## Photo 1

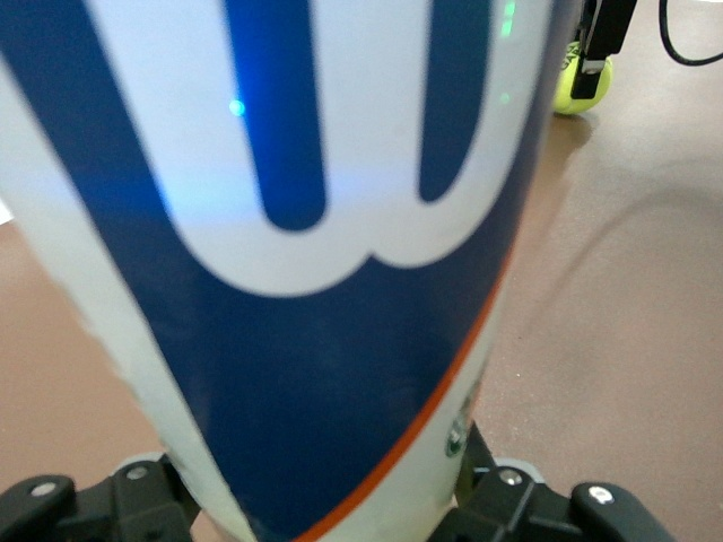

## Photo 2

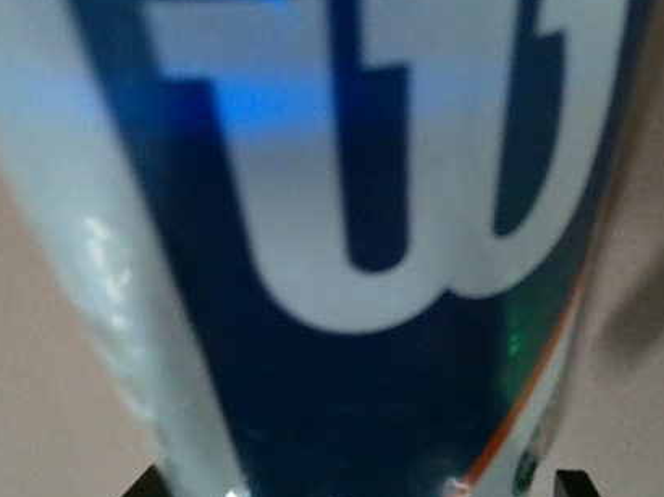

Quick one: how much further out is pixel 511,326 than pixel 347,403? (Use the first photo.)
I'd say 0.170 m.
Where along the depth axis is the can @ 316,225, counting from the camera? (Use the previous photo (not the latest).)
Maybe 0.063 m.
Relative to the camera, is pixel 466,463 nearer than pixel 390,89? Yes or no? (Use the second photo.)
No
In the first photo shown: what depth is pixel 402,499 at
Approximately 0.099 m.
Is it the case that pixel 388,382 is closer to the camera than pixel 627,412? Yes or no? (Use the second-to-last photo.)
Yes
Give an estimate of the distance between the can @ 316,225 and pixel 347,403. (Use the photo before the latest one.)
Somewhere around 0.032 m.
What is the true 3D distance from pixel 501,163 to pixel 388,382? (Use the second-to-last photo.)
My estimate is 0.042 m.
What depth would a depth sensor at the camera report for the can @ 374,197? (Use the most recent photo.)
About 0.120 m.
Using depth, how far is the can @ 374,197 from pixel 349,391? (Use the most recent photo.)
Around 0.042 m, point to point.
